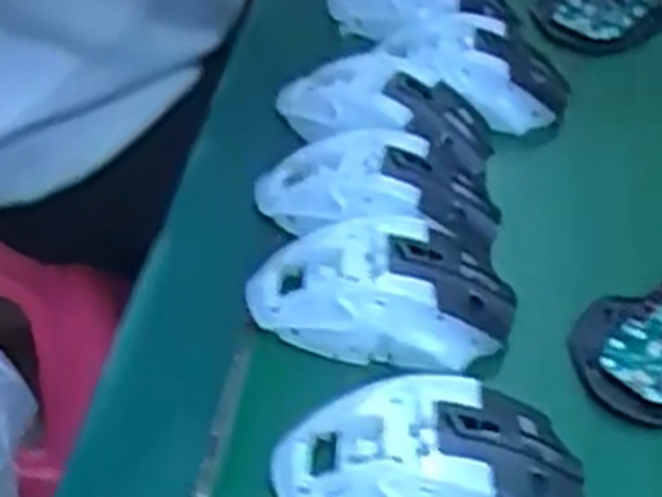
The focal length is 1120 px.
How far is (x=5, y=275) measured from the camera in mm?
934

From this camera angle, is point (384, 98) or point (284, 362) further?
point (384, 98)

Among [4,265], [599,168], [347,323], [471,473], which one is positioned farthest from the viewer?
[4,265]

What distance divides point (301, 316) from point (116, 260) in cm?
33.5

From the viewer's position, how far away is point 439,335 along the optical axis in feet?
1.556

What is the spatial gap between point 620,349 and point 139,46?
390mm

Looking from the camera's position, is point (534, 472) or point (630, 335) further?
point (630, 335)

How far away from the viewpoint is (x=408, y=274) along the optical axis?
47.9 cm

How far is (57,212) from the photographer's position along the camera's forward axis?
0.792m

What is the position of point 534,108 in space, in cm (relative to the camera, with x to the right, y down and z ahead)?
(11.5, -7.8, 62.7)

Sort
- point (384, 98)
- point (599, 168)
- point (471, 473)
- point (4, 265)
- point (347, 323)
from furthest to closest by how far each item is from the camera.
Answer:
point (4, 265)
point (599, 168)
point (384, 98)
point (347, 323)
point (471, 473)

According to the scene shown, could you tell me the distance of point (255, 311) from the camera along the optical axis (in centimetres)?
48.4

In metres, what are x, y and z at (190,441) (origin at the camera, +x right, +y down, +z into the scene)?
(-0.057, 0.078, 0.453)

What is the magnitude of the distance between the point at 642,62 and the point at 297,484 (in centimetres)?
47.2

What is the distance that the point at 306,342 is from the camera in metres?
0.478

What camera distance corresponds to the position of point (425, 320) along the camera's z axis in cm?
47.3

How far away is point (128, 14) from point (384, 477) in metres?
0.416

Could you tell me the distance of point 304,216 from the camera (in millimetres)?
519

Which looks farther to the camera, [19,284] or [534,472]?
[19,284]

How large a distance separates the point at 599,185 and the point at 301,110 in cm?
17.6

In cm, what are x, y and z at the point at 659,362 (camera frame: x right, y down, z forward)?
(14.5, 5.0, 48.7)

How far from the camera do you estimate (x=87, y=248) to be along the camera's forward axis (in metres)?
0.797

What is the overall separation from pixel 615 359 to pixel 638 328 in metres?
0.022
